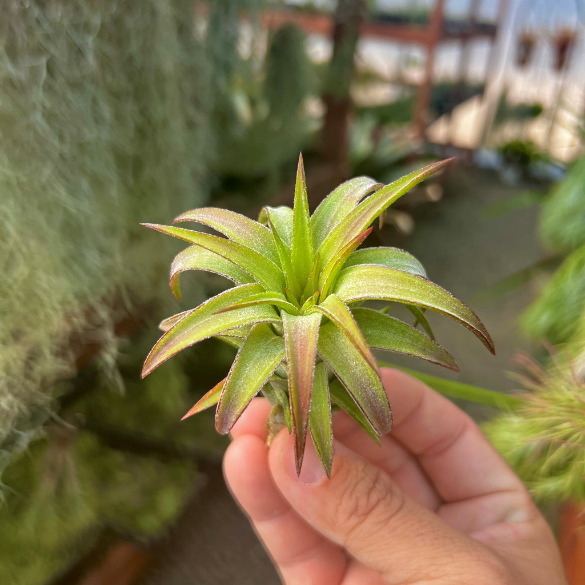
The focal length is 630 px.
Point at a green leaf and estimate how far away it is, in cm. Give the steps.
Location: (300, 372)
Edge pixels: (297, 473), (301, 315)
Span in pixels = √((301 − 297)² + (473 − 315)²) = 158 px
Actual span ≈ 4.2 cm
Depth = focal length × actual span ÷ span in pixels = 630 × 4.2 ÷ 158 = 16.7 cm
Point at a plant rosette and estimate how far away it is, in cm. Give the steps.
Location: (309, 308)
Edge pixels: (160, 325), (458, 299)
Span in pixels = √((458 − 160)² + (325 − 299)²) = 299 px
Actual span ≈ 9.0 cm
Depth = focal length × actual span ÷ span in pixels = 630 × 9.0 ÷ 299 = 19.0 cm
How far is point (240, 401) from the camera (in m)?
0.178
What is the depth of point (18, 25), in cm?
26.9
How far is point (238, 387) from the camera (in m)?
0.180
